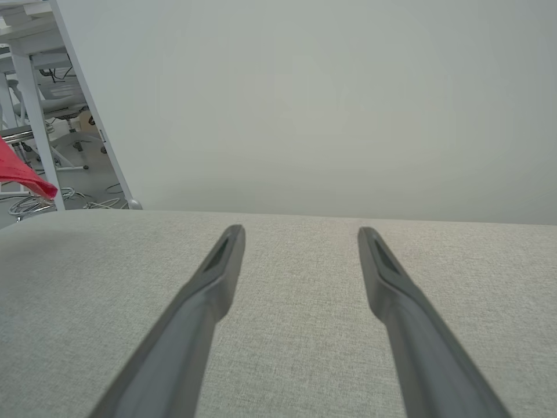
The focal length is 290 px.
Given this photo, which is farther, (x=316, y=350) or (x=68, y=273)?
(x=68, y=273)

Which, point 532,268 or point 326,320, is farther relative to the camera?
point 532,268

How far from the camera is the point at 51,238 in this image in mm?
456

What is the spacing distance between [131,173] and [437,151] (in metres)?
0.782

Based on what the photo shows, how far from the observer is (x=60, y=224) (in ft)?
1.675

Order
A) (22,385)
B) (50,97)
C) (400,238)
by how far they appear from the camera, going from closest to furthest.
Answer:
(22,385), (400,238), (50,97)

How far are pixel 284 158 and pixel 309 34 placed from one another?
0.241m

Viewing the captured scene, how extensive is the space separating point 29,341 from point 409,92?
600 millimetres

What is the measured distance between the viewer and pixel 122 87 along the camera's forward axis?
0.691 meters

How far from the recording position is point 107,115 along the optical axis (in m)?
0.753

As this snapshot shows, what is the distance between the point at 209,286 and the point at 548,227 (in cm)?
47.0

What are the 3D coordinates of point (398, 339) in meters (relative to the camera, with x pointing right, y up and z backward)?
(0.030, -0.033, -0.070)

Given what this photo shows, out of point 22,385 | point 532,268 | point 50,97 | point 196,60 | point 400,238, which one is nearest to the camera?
point 22,385

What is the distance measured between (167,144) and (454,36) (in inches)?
25.21

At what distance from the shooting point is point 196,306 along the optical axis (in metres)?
0.073

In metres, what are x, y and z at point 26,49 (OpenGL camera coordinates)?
(-0.821, 0.521, -0.917)

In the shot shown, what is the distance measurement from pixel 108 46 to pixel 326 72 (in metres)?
0.506

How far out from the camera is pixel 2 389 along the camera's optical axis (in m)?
0.226

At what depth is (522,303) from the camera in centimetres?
23.6

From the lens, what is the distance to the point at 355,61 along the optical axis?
484 millimetres

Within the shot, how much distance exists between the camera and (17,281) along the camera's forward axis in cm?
35.5

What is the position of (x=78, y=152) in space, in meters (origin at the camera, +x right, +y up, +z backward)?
(-1.805, 0.505, -2.609)

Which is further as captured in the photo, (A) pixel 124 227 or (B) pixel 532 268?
(A) pixel 124 227
